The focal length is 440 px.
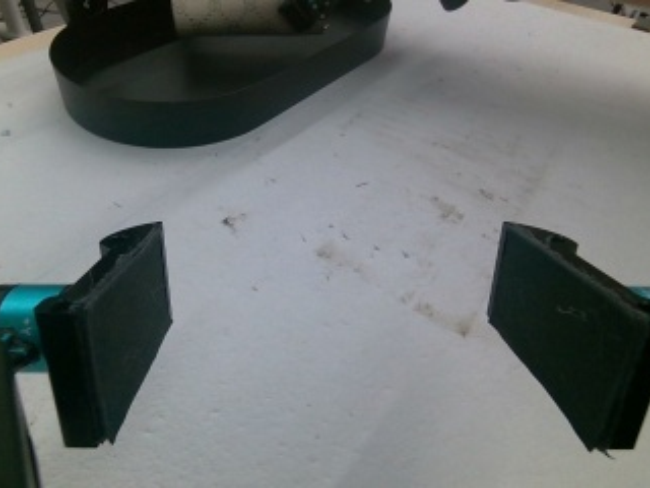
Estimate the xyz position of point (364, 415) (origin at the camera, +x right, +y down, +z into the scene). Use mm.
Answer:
(13, 60, 154)

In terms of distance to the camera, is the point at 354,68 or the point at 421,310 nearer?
the point at 421,310

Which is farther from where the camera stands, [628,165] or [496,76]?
[496,76]

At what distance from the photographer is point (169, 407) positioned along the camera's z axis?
146 millimetres

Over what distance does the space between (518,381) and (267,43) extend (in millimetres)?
320

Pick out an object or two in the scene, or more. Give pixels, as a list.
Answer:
- tray [165, 100]

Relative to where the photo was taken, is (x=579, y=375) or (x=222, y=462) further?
(x=222, y=462)

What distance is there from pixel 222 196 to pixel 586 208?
0.205 meters

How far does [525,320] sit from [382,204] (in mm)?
149

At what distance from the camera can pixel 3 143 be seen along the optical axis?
23.9 centimetres

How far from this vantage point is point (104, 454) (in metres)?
0.132

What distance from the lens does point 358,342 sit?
0.576ft

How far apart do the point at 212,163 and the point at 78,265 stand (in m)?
0.096

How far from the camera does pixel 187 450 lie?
0.137m

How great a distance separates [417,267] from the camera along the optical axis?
210mm

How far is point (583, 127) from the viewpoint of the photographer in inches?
13.07

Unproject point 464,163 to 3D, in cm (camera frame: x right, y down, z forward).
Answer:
(8.6, -5.0, 28.1)

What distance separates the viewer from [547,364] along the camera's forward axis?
0.296 feet
